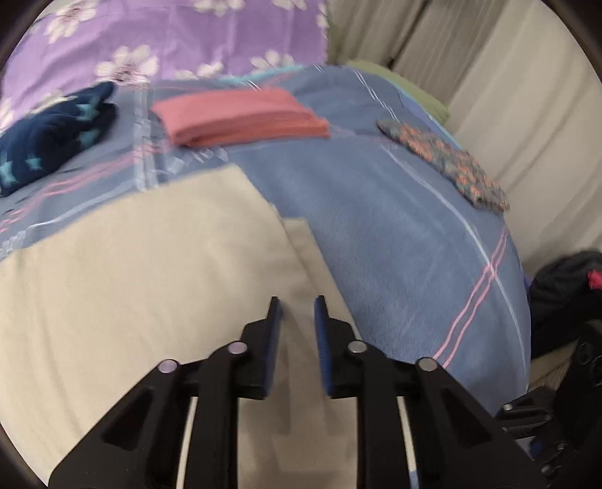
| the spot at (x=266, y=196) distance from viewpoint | 0.20 m |
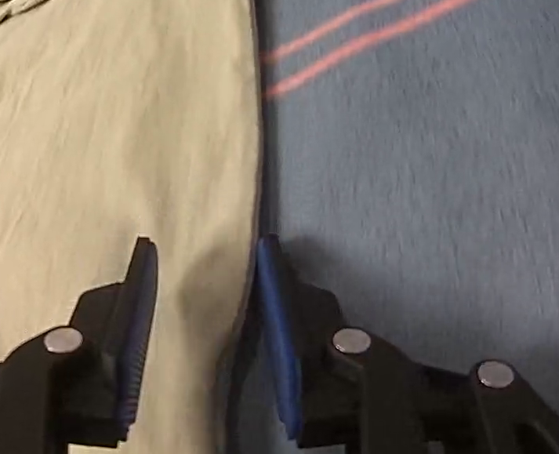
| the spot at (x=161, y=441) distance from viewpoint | 0.11 m |
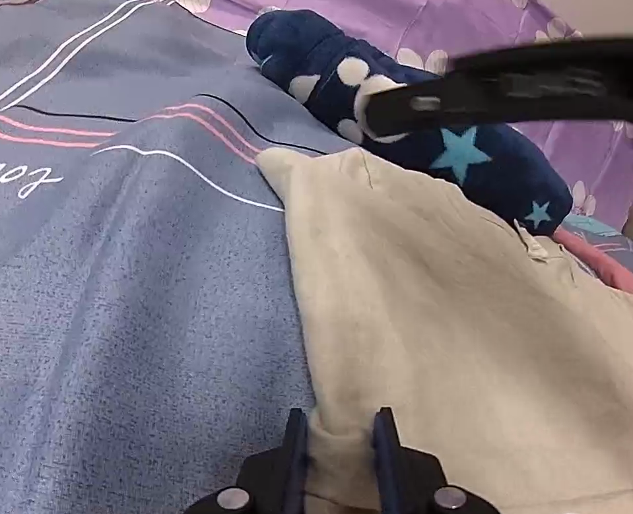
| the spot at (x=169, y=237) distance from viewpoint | 0.15 m |
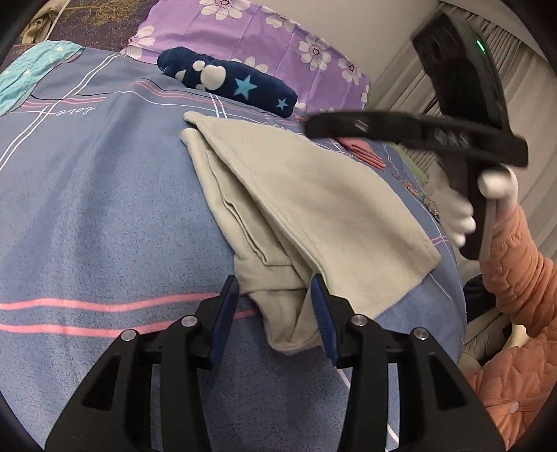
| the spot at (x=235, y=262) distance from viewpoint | 0.14 m |
